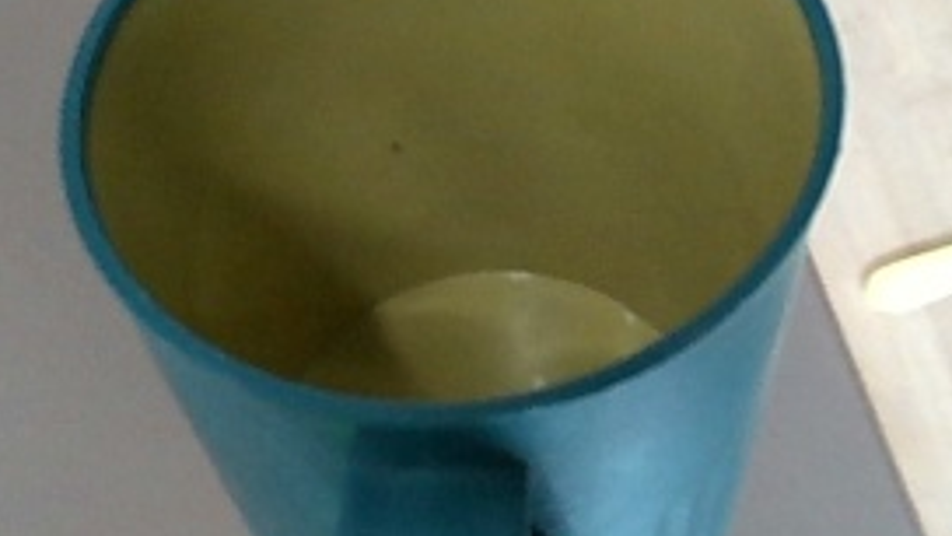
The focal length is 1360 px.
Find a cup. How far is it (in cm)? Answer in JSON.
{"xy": [453, 117], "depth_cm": 19.6}
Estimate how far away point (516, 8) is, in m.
0.18
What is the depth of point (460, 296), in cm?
22.5
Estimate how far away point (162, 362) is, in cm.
13.0
